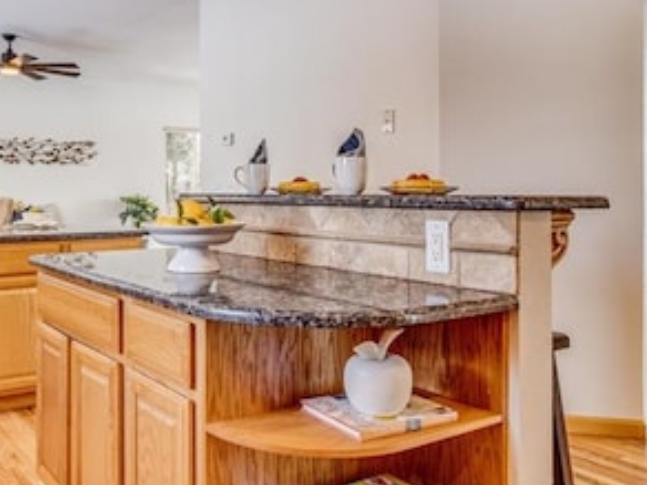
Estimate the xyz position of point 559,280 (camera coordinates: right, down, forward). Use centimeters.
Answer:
(110, 17, 353)

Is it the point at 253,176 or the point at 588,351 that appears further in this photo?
the point at 588,351

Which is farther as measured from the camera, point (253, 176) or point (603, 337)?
point (603, 337)

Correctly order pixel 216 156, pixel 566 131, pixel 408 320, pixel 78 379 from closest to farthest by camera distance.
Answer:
1. pixel 408 320
2. pixel 78 379
3. pixel 566 131
4. pixel 216 156

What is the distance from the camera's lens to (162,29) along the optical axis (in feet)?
20.5

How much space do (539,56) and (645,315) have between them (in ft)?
4.27

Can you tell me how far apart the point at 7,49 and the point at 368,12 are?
4.29 meters

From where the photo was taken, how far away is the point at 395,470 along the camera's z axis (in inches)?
79.3

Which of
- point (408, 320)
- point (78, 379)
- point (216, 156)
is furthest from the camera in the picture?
point (216, 156)

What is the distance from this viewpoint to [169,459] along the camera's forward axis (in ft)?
5.46

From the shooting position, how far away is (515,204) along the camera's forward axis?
1634 mm

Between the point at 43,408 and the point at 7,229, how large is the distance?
1.67 meters

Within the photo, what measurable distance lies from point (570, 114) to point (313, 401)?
2290 millimetres

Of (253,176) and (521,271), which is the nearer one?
(521,271)

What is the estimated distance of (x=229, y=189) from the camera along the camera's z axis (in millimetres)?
4800

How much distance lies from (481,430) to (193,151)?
8.11m

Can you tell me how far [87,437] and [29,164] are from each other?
21.2 feet

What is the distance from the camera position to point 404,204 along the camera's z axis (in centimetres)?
187

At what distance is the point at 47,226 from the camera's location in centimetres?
384

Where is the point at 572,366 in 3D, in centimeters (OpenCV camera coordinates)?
(116, 58, 355)

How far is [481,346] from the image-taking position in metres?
1.80

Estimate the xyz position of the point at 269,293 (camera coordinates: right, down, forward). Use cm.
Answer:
(-14, 12, 168)

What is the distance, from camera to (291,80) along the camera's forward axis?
4246 mm
